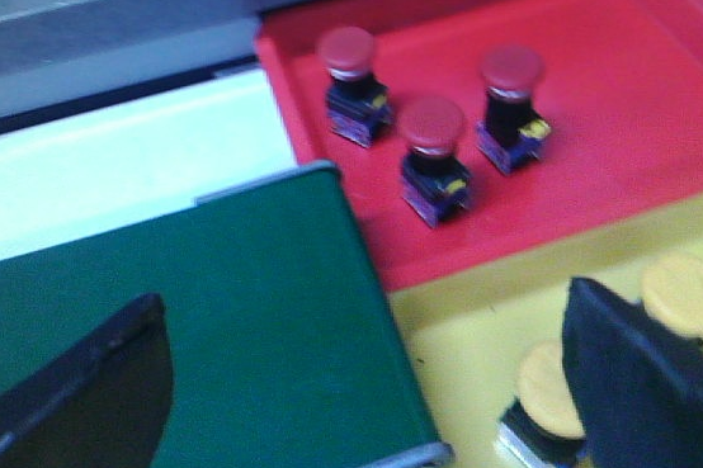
- hand lined up w/ the red button near column 513, row 66 to within 2 in? Yes or no?
- No
- How far off is the red tray near column 651, row 95 from the hand's fingertips in inches? No need to be exact.
- 16 in
- What is the Euclidean distance from the gripper fingertips to the red cap near column 432, row 121 in inches? No need to be exact.
- 9 in
- Please estimate how far the red button near column 513, row 66 lies ahead of the gripper tips along its pointing axis. Give it in inches. No need to be exact.
- 11 in
